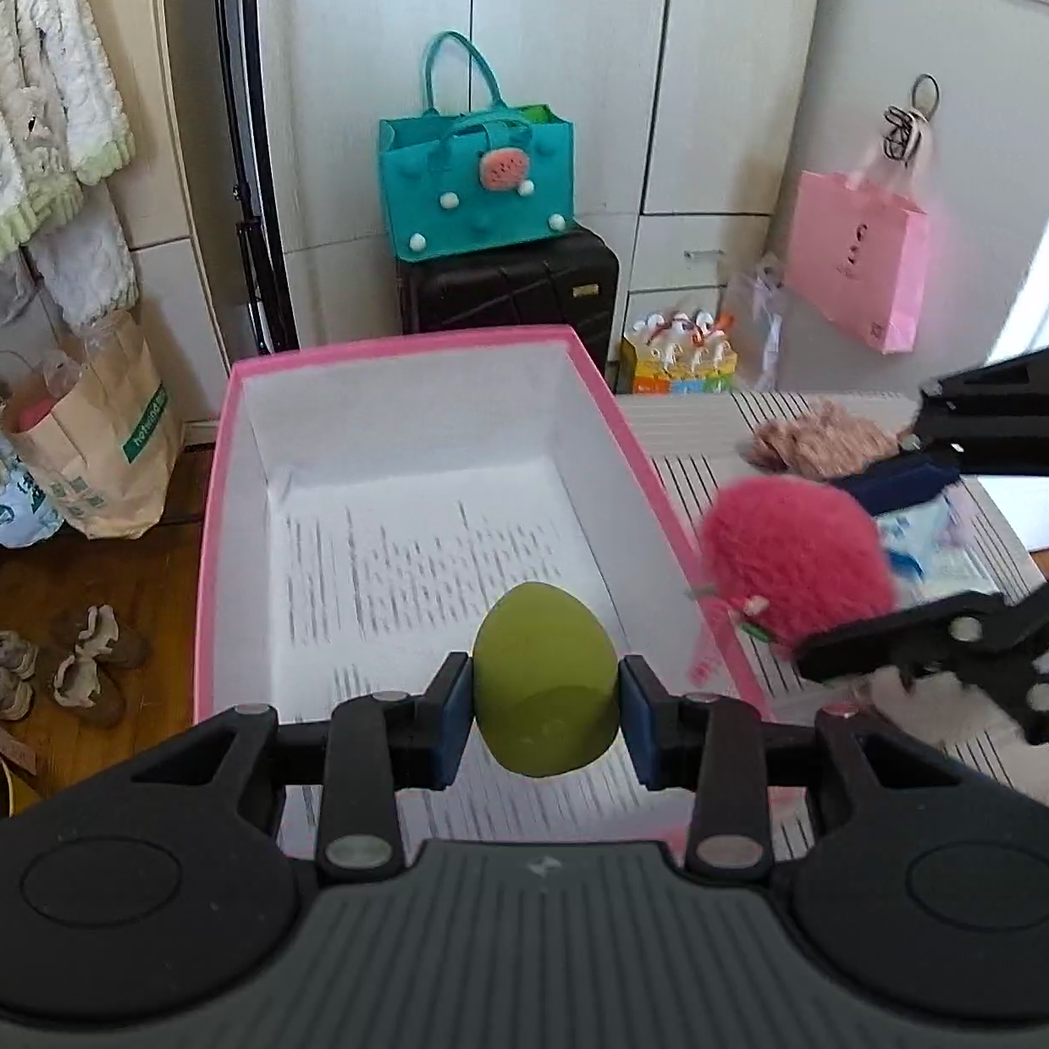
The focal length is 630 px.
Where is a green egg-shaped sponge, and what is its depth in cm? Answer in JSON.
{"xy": [543, 655], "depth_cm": 14.6}
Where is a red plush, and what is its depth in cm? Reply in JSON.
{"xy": [792, 555], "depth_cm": 15.8}
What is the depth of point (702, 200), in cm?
115.6
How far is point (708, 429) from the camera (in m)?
0.484
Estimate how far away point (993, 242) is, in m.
0.707
